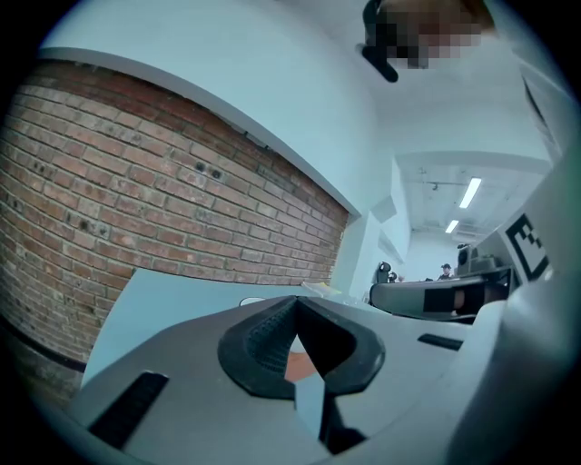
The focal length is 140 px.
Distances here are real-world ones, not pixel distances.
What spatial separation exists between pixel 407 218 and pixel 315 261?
351.8cm

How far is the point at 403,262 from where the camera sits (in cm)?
343.0

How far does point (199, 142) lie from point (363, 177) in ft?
3.702

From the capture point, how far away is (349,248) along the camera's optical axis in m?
1.093

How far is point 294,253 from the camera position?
822 millimetres

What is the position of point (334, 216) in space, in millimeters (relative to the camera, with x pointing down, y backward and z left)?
(-111, -1042, -327)

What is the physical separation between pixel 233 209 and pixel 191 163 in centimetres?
25.5

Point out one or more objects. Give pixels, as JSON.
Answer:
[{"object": "wall", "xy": [137, 183]}]

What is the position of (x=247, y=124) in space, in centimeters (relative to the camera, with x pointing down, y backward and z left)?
(-42.6, -45.6, 18.2)

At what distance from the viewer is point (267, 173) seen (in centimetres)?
63.9

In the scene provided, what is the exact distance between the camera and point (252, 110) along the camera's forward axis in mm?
410

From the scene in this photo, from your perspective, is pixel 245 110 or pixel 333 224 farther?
pixel 333 224

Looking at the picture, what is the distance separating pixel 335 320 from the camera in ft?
0.230

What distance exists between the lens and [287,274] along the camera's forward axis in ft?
2.639

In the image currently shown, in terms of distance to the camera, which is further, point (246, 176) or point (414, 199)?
point (414, 199)

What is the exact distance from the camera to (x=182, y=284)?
1.316ft

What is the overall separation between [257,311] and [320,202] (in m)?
0.900

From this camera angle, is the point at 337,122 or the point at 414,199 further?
the point at 414,199
